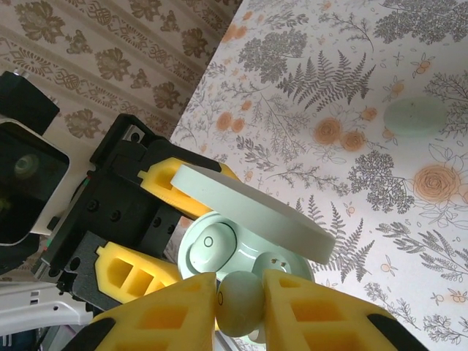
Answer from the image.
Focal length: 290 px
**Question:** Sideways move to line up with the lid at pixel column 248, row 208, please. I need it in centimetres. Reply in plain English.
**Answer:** To line the gripper up with the lid at pixel column 248, row 208, it needs to move 0.2 cm right.

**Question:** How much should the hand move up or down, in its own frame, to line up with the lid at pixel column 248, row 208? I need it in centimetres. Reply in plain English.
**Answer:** Seen from the wrist camera, the lid at pixel column 248, row 208 sits off the gripper axis vertically, at 3.1 cm up.

